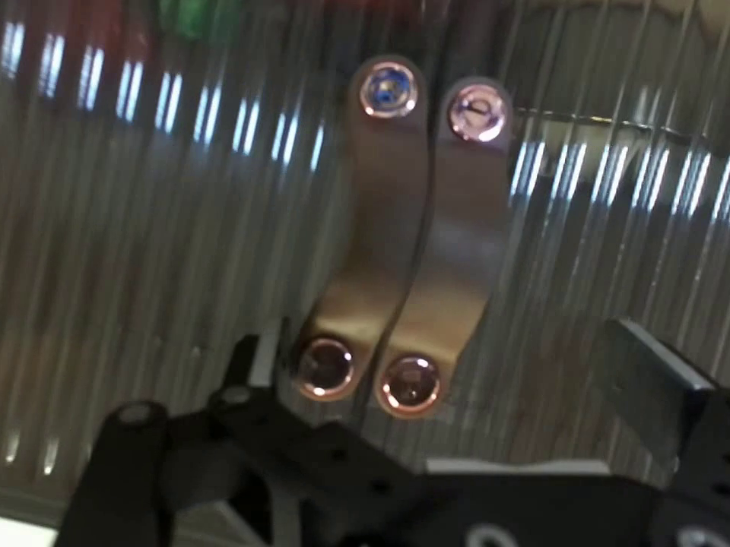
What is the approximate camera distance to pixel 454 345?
0.157 meters

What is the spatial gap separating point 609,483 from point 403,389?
0.070 m

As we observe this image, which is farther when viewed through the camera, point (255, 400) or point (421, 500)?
point (255, 400)

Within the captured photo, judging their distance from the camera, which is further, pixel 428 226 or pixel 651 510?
pixel 428 226

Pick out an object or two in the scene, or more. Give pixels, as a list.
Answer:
- ribbed door panels (77, 305)

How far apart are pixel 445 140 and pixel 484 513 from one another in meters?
0.101

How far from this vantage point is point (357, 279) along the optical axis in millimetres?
154

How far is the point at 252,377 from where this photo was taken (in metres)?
0.123

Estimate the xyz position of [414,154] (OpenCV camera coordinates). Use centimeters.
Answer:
(1.3, -3.2, 15.1)

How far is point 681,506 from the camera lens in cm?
8.0

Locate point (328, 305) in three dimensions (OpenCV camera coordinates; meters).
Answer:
(-0.010, 0.009, 0.154)

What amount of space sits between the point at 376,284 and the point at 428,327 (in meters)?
0.019

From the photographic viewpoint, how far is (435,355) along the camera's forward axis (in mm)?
158

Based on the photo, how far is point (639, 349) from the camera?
0.472 feet

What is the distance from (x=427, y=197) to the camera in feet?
0.501

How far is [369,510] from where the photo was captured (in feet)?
0.264
